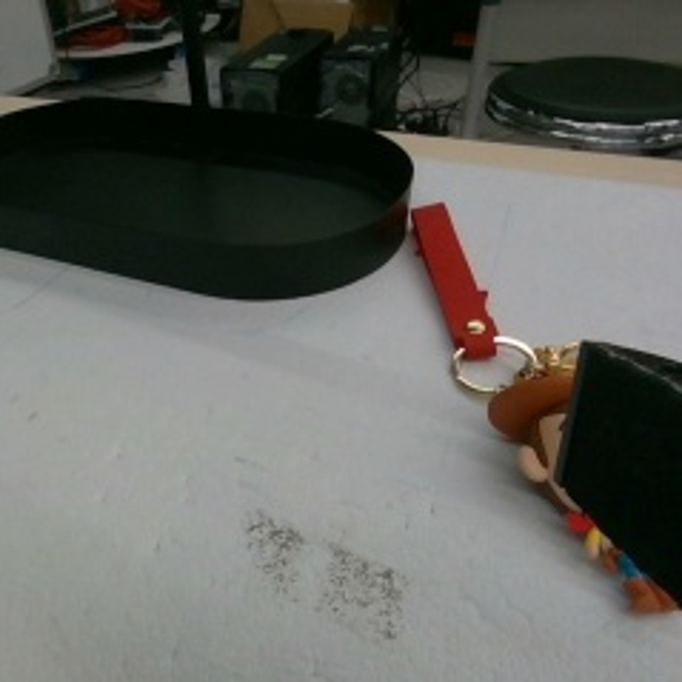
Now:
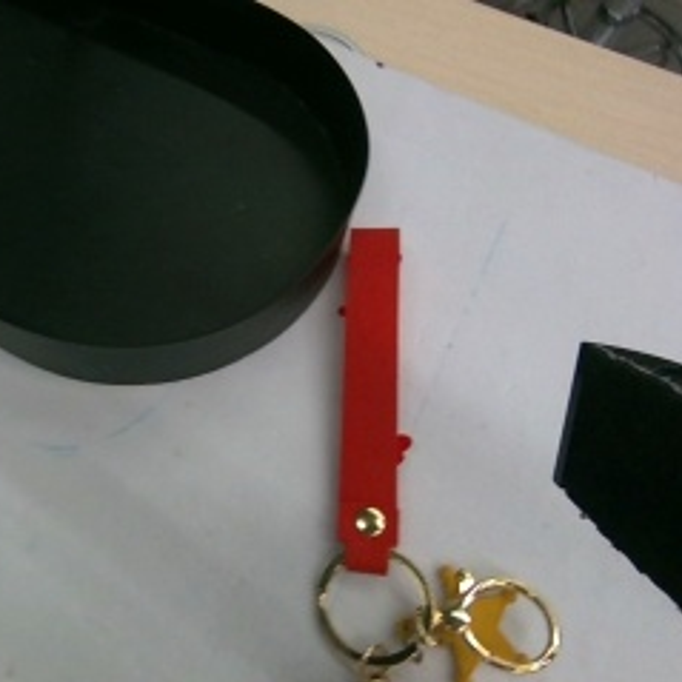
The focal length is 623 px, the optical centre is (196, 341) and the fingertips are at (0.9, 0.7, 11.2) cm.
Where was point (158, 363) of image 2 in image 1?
[298, 268]
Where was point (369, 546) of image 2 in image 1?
[479, 339]
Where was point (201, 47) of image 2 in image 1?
[285, 158]
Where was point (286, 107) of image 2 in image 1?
[347, 174]
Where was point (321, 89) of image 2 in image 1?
[374, 161]
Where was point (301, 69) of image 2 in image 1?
[354, 150]
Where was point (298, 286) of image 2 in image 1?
[378, 231]
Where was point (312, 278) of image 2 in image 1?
[386, 226]
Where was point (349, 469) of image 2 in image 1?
[451, 307]
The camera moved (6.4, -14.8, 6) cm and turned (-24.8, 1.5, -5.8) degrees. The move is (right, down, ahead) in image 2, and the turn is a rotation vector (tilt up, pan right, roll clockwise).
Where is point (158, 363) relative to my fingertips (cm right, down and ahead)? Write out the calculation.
Same point in image 1: (298, 268)
Lens distortion: small
Without the rotation = (298, 268) rotated by (24.8, -1.5, 5.8) degrees = (319, -26)
Parallax in y = -26 - 363 = -389 px
Pixels from centre = -26 - 341 = -367 px
Depth = (focal length * move down - pixels from centre * move ahead) / parallax = (623 * (-14.8) - (-367) * 6) / (-389) = (-9220.4 - (-2202)) / (-389) = -7018.4 / (-389) = 18.0 cm
Right of the camera = (x - centre x) * depth / focal length = (158 - 196) * 18.0 / 623 = -1.1 cm
Down from the camera = (y - centre y) * depth / focal length = (363 - 341) * 18.0 / 623 = 0.6 cm
From the fingertips = (right, down, depth) - fingertips = (-1.1, 0.6, 18.0) - (0.9, 0.7, 11.2) = (-2.0, -0.1, 6.8) cm
Between the fingers? no
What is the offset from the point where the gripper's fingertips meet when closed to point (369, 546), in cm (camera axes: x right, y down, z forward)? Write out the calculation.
Same point in image 1: (479, 339)
Lens distortion: small
Without the rotation = (479, 339) rotated by (24.8, -1.5, 5.8) degrees = (497, 85)
Parallax in y = 85 - 546 = -461 px
Pixels from centre = 85 - 341 = -256 px
Depth = (focal length * move down - pixels from centre * move ahead) / parallax = (623 * (-14.8) - (-256) * 6) / (-461) = (-9220.4 - (-1536)) / (-461) = -7684.4 / (-461) = 16.7 cm
Right of the camera = (x - centre x) * depth / focal length = (369 - 196) * 16.7 / 623 = 4.6 cm
Down from the camera = (y - centre y) * depth / focal length = (546 - 341) * 16.7 / 623 = 5.5 cm
From the fingertips = (right, down, depth) - fingertips = (4.6, 5.5, 16.7) - (0.9, 0.7, 11.2) = (3.7, 4.8, 5.5) cm
Between the fingers? no
